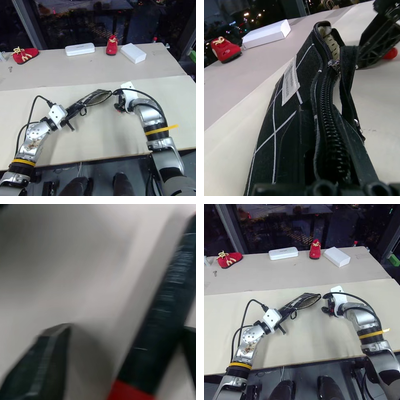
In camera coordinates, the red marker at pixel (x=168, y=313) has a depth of 9.3 cm.
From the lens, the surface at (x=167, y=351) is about 9.0 cm away.
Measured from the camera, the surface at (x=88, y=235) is 11.8 cm away.
